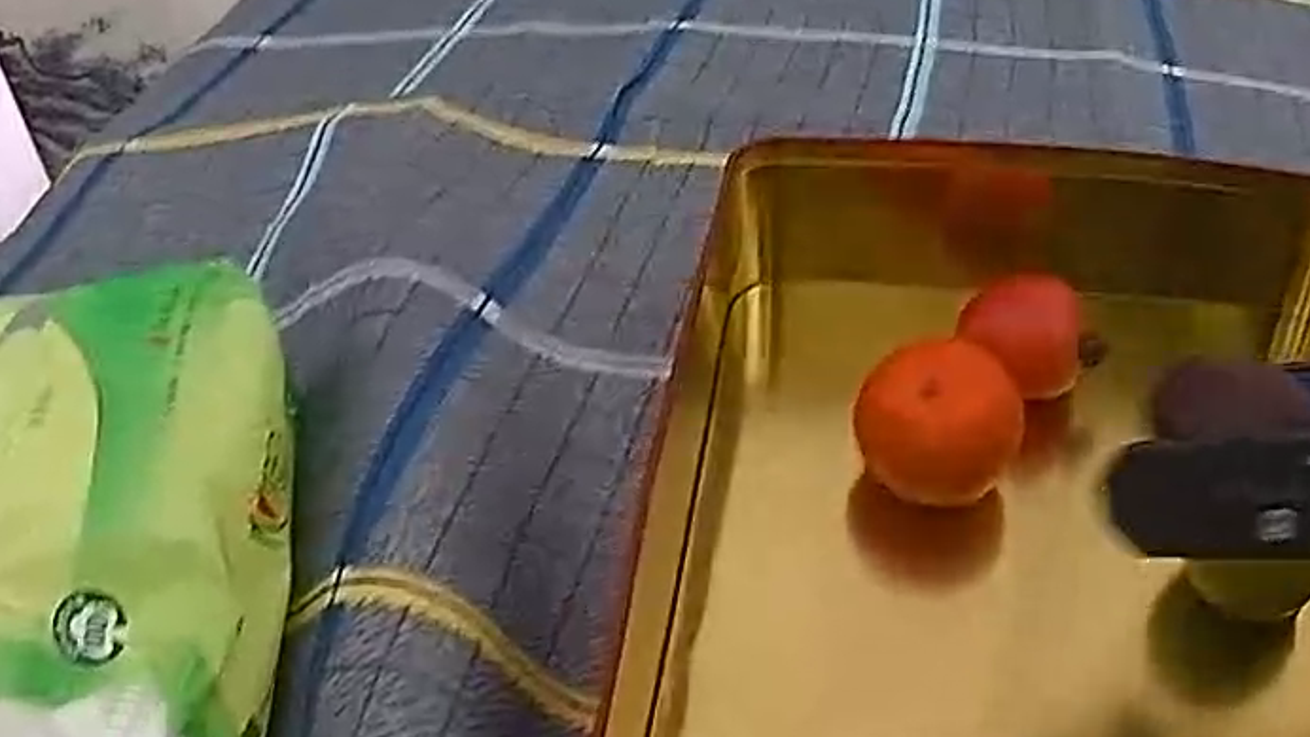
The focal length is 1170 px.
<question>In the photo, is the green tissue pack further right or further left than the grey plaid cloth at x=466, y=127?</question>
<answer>Left.</answer>
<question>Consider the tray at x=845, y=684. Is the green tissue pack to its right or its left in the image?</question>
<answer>Left.</answer>
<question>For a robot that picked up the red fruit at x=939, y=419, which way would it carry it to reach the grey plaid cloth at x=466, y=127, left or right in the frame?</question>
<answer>Left.</answer>
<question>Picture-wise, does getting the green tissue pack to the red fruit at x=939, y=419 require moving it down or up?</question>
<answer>Up.</answer>
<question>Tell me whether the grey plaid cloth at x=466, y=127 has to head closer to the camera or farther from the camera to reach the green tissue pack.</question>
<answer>Closer.</answer>
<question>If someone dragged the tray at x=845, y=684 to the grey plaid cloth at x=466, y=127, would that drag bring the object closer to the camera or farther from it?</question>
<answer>Farther.</answer>
